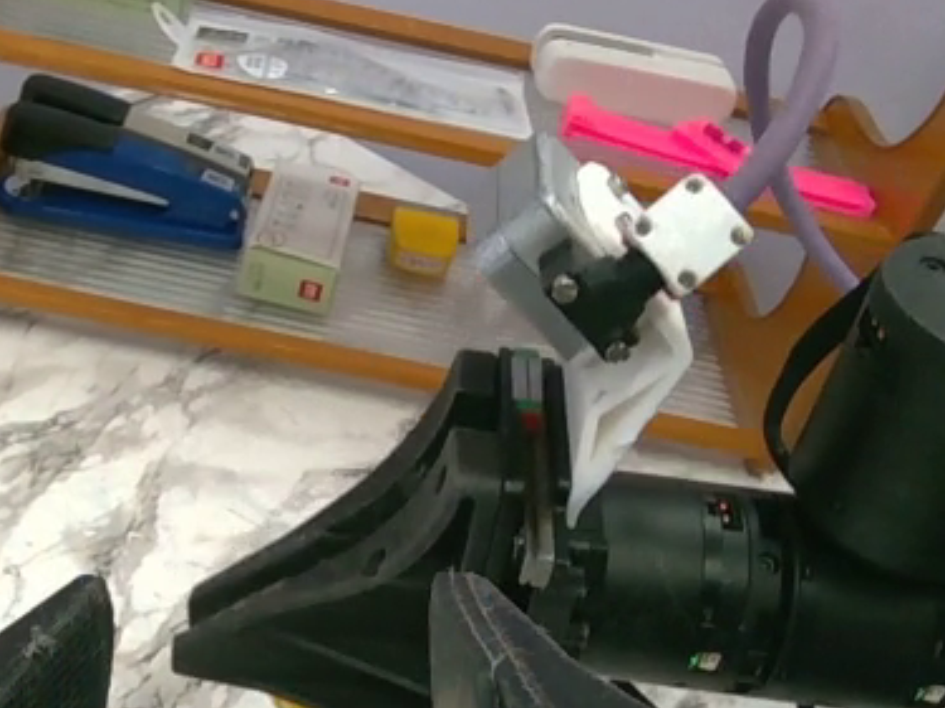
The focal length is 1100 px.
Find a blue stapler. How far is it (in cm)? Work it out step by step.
Location: (117, 172)
Opposite edges: (0, 140), (247, 187)
Size in the image = sqrt((247 - 0)**2 + (187 - 140)**2) = 251 px
True size ~ 14.6 cm
Depth = focal length * true size / size in the image = 1100 * 14.6 / 251 = 64.0 cm
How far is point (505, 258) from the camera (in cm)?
23.2
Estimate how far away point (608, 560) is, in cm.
27.3
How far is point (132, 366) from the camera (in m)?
0.59
